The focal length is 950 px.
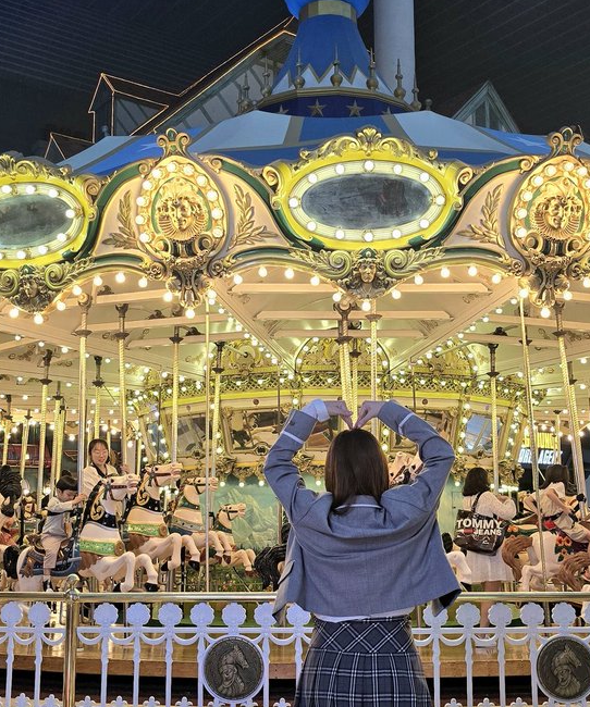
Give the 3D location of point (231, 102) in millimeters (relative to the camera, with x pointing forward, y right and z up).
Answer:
(12887, -853, 3373)

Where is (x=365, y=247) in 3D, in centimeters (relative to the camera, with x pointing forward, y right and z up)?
(750, 55, 83)

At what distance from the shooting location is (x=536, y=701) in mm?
4826

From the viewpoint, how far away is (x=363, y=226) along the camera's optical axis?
7.49m

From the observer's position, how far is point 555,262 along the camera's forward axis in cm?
760

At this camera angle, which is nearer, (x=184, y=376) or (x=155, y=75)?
(x=184, y=376)

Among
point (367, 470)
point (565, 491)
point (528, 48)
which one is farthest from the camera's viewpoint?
point (528, 48)

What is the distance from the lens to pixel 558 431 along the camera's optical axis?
62.2 feet

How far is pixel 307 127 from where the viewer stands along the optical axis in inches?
360

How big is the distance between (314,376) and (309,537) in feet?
29.3

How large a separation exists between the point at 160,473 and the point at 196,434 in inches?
167

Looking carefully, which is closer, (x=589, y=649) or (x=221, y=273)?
(x=589, y=649)

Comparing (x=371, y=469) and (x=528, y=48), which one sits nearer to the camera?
(x=371, y=469)

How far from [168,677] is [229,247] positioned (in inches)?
147

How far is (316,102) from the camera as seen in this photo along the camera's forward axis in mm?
10636

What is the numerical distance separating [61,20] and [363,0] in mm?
13928

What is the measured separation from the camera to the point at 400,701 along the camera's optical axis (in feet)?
8.30

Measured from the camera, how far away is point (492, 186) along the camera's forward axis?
7478 millimetres

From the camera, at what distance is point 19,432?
27.5 metres

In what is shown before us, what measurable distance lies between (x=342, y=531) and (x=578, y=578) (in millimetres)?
6273

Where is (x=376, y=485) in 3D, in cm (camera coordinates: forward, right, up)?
(267, 23, -37)

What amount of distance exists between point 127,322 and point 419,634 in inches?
290

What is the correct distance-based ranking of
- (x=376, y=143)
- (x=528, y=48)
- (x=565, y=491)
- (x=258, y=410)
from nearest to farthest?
(x=376, y=143)
(x=565, y=491)
(x=258, y=410)
(x=528, y=48)
